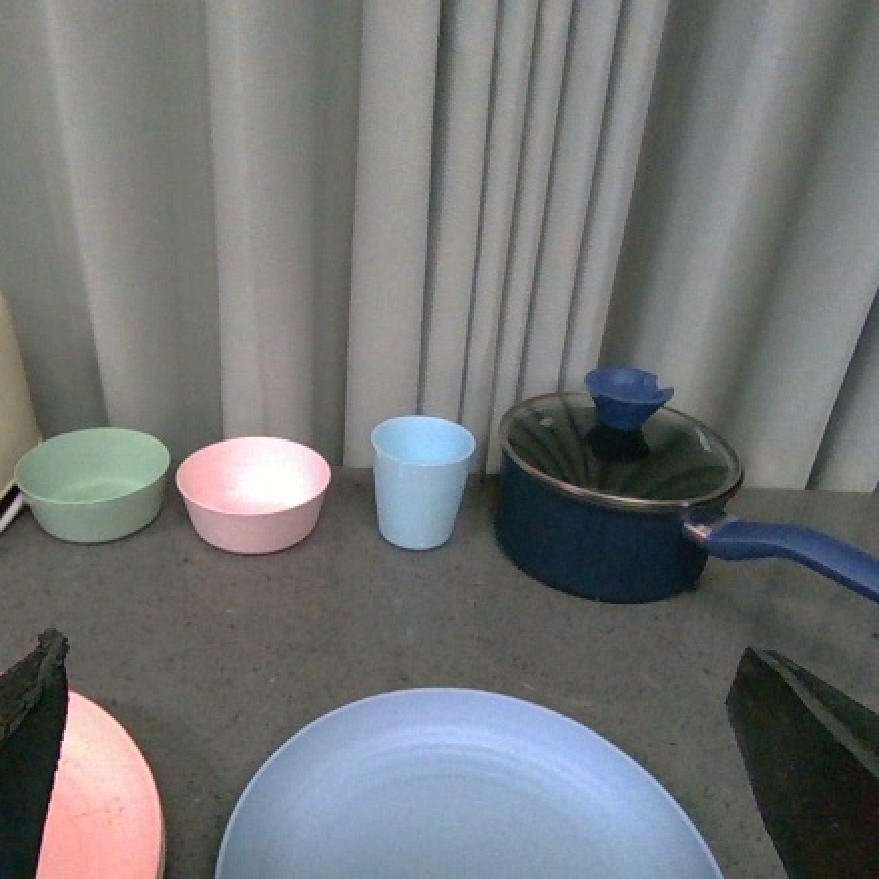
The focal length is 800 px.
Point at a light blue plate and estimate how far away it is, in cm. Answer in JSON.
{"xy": [468, 831], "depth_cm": 39.0}
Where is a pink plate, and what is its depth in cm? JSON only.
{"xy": [109, 791], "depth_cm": 38.4}
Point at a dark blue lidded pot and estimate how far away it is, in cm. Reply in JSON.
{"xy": [613, 498], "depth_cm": 50.8}
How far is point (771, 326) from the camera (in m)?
0.655
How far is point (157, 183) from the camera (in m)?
0.617
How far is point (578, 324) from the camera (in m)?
0.631
